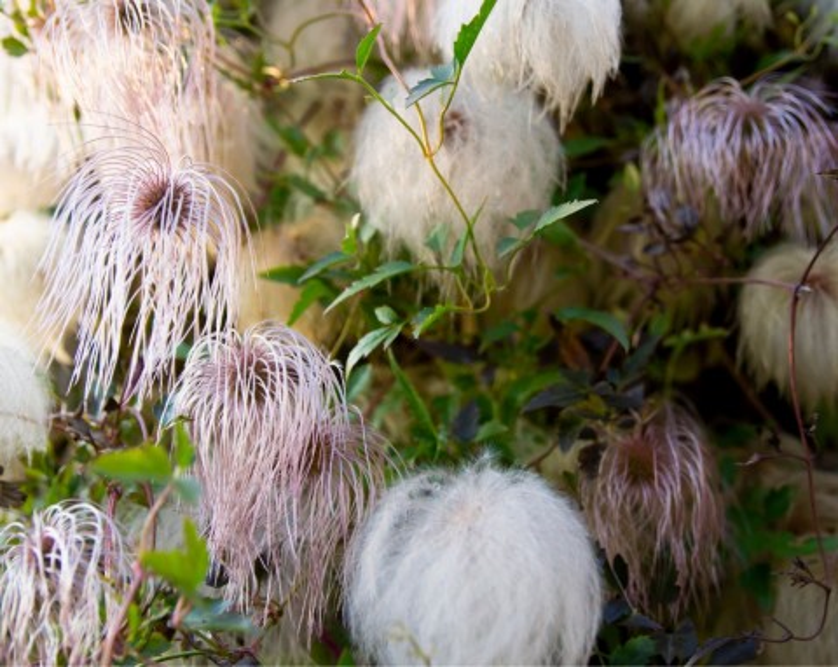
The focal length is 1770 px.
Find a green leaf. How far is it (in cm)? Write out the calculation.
Location: (412, 397)
Endpoints: (388, 350), (435, 439)
Size in pixels = sqrt((435 - 388)^2 + (439 - 350)^2) = 101 px
Physical size ≈ 2.4 cm
Depth = focal length * physical size / size in pixels = 1770 * 2.4 / 101 = 42.1 cm
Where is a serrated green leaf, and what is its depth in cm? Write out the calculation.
Location: (374, 280)
Endpoints: (327, 308), (409, 262)
Size in pixels = sqrt((409 - 327)^2 + (308 - 262)^2) = 94 px
Physical size ≈ 2.1 cm
Depth = focal length * physical size / size in pixels = 1770 * 2.1 / 94 = 39.5 cm
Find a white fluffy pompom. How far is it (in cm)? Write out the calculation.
Location: (468, 158)
Endpoints: (355, 182), (559, 151)
Size in pixels = sqrt((559 - 355)^2 + (182 - 151)^2) = 206 px
Physical size ≈ 4.9 cm
Depth = focal length * physical size / size in pixels = 1770 * 4.9 / 206 = 42.1 cm
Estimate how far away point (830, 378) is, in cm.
44.0
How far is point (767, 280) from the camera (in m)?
0.442
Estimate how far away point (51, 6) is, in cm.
42.9
